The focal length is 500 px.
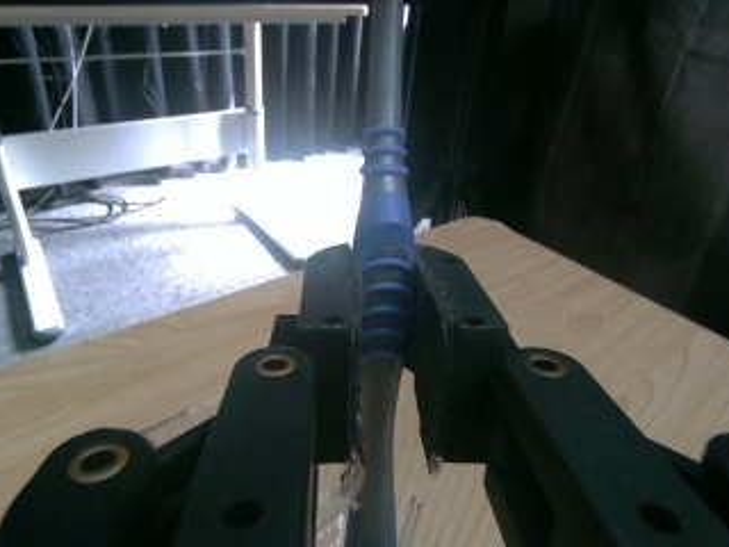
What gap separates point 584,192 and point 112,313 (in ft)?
4.233

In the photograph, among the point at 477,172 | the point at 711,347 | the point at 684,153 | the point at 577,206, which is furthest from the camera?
the point at 477,172

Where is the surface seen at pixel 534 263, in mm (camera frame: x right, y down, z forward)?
(167, -10, 499)

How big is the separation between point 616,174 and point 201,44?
1.411 metres

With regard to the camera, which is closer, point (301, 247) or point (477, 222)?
point (477, 222)

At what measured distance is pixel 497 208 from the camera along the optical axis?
1571 mm

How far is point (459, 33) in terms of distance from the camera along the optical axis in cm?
132.6

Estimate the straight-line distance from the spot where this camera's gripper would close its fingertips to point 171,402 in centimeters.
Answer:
23.7

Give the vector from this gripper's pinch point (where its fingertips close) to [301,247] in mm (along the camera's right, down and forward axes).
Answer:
(-212, -94, 1519)

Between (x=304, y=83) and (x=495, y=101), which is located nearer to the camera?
(x=495, y=101)

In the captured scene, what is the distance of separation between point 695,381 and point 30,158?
4.916ft

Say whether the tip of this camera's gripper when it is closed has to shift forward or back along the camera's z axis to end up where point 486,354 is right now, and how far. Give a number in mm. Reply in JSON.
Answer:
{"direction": "back", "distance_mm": 36}

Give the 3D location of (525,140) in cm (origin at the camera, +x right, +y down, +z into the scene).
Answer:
(45.3, -37.8, 143.0)

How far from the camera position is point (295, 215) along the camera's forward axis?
6.006 ft

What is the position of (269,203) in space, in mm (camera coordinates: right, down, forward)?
(-368, -269, 1896)

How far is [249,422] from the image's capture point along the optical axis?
2.37 inches

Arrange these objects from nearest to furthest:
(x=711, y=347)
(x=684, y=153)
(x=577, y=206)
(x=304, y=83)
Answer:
(x=711, y=347) → (x=684, y=153) → (x=577, y=206) → (x=304, y=83)

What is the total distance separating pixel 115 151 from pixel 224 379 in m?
1.320

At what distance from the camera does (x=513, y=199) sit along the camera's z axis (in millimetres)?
1511

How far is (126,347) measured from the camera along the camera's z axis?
0.339 m

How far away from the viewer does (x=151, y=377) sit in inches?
12.55

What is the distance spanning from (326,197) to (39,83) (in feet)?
3.467

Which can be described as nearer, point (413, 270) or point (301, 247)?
point (413, 270)

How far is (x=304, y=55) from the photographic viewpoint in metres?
2.184

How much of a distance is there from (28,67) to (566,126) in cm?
160.3

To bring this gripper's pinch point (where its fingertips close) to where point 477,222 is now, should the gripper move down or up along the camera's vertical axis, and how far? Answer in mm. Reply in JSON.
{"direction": "up", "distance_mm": 65}

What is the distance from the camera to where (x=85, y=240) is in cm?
156.2
